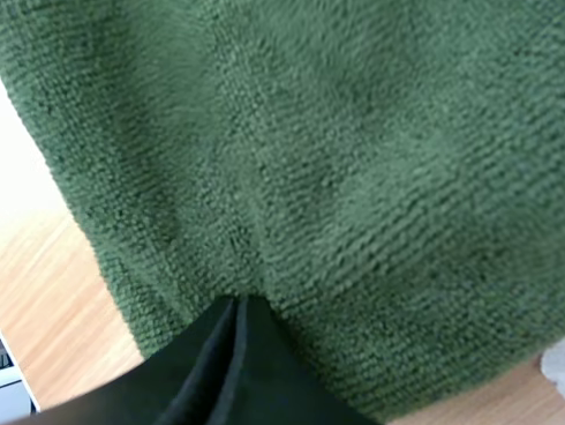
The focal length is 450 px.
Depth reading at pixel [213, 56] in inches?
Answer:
4.5
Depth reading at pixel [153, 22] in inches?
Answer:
4.7
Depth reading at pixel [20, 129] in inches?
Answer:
6.9
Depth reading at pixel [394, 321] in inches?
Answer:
3.6
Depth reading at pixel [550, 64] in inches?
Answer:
3.1
